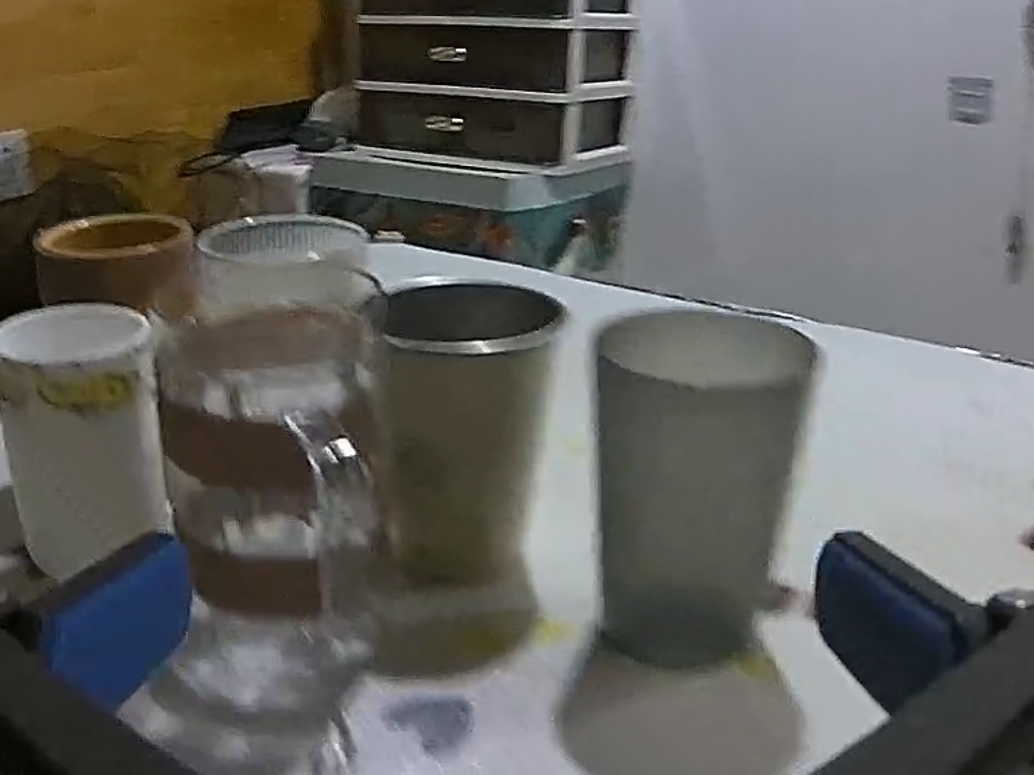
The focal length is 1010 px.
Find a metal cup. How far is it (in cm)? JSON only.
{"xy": [463, 353], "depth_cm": 34.4}
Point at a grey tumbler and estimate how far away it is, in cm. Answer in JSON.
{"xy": [703, 394], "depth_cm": 29.4}
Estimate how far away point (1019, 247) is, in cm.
112.5
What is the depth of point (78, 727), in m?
0.067
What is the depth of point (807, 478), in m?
0.470
